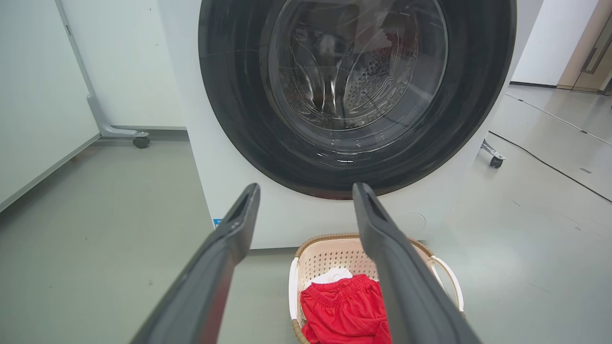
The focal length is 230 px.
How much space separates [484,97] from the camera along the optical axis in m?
0.401

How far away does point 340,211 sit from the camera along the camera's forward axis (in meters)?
0.565

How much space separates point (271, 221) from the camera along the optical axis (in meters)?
0.572

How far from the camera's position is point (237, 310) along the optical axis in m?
0.517

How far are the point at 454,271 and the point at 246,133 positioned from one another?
672 millimetres

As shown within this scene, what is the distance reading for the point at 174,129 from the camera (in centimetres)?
117.6

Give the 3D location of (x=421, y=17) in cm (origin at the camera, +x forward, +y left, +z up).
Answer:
(35.8, -18.3, 26.7)

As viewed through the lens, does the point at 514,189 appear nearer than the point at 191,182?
No

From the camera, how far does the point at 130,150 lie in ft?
3.575

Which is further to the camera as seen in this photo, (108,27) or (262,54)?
(108,27)

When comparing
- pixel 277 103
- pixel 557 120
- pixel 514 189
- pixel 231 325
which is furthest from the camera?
pixel 557 120

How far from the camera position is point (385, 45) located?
398 mm

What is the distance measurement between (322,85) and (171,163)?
2.805 ft

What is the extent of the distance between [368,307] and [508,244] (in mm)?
627

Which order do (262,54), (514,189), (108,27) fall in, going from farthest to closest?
(514,189)
(108,27)
(262,54)

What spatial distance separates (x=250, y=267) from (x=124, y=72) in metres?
1.068

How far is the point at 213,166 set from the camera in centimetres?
47.6

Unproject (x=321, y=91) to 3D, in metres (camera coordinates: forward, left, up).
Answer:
(0.445, -0.027, 0.177)

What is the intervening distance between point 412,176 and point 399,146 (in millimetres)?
68

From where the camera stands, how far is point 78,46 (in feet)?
3.044

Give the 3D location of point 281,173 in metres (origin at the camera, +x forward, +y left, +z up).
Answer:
(0.457, 0.050, 0.021)

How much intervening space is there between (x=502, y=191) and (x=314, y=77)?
1.076m

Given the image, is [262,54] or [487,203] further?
[487,203]
